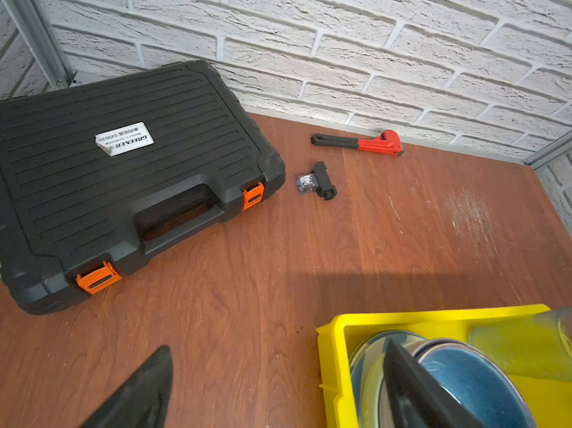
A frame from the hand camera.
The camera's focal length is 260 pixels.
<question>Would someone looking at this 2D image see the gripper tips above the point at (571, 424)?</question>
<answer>yes</answer>
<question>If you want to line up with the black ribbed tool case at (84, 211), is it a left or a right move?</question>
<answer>left</answer>
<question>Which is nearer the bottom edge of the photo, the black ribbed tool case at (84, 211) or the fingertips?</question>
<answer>the fingertips</answer>
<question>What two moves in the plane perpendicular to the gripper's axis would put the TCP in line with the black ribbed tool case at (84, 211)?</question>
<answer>9.2in to the left, 2.1in down</answer>
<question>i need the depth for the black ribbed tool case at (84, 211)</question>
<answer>12.3in</answer>
